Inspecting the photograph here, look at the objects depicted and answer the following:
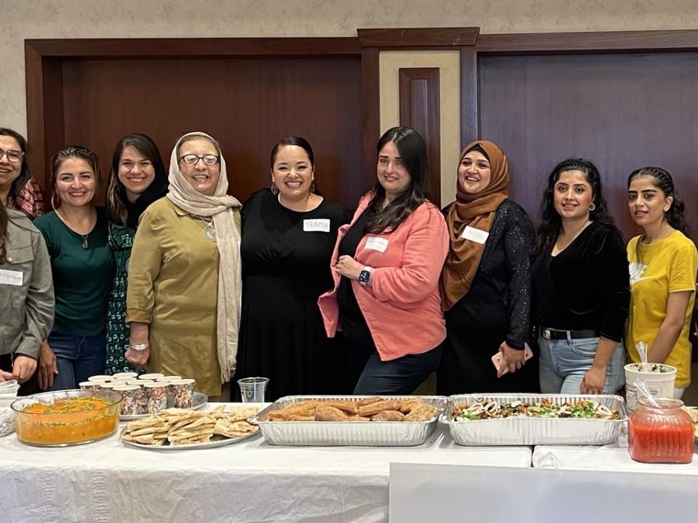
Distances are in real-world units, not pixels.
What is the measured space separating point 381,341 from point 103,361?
3.71 feet

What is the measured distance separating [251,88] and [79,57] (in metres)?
0.81

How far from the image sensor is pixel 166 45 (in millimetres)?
4353

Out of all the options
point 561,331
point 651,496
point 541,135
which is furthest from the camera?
point 541,135

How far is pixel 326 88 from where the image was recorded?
14.3 ft

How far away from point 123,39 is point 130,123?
0.42 m

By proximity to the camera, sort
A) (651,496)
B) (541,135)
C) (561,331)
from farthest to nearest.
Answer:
1. (541,135)
2. (561,331)
3. (651,496)

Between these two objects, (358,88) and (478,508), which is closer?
(478,508)

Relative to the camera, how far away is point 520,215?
10.7 feet

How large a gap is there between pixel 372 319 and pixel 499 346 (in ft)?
1.60

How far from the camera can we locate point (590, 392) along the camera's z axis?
312 centimetres

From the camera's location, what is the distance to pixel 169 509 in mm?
2215

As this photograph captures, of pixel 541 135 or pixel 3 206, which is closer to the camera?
pixel 3 206

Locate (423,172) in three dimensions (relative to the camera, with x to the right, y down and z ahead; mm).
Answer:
(261, -310, 3228)

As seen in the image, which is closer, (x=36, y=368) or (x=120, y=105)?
(x=36, y=368)

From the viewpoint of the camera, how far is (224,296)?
3.52 meters

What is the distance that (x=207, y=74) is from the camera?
14.7ft

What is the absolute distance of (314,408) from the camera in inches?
93.7

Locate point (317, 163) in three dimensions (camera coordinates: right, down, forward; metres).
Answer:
(-0.14, -0.47, 4.45)

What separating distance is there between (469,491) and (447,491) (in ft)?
0.16

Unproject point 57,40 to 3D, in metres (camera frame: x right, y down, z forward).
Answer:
(-1.31, -1.02, 4.46)

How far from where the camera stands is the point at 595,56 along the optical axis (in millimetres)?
4047

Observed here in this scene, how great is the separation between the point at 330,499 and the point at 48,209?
2738mm
